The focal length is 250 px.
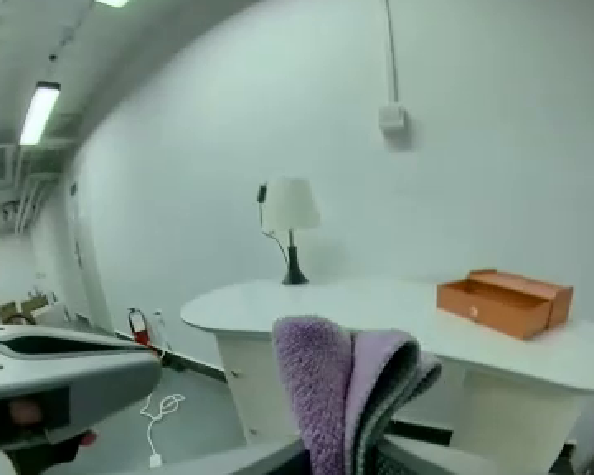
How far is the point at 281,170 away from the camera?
113.2 cm

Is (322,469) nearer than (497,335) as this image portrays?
Yes

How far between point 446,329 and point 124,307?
2829mm

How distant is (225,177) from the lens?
1318 millimetres

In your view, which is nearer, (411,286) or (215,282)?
(411,286)

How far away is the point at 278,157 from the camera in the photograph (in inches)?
44.89

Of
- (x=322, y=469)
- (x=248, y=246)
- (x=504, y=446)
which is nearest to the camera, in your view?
(x=322, y=469)

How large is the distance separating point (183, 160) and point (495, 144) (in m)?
1.534

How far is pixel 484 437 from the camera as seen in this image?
308 mm

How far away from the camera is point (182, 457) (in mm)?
877

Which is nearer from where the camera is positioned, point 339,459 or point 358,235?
point 339,459

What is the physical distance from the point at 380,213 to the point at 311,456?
2.981 feet

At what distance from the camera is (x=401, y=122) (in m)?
0.823

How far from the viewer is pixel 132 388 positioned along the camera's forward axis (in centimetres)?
11.5

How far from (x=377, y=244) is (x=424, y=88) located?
59.7 cm

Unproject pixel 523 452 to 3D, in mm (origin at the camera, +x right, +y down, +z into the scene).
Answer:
(436, 387, 235)

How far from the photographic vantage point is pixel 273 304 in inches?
26.84

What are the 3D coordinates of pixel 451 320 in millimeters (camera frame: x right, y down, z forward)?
(324, 162, 441)

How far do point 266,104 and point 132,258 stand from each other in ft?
5.489

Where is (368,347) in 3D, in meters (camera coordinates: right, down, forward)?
(0.028, 0.042, 0.087)

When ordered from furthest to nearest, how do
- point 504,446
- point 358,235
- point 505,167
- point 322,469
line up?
point 358,235
point 505,167
point 504,446
point 322,469

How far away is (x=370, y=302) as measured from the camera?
611 millimetres

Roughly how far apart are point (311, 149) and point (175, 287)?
4.218ft
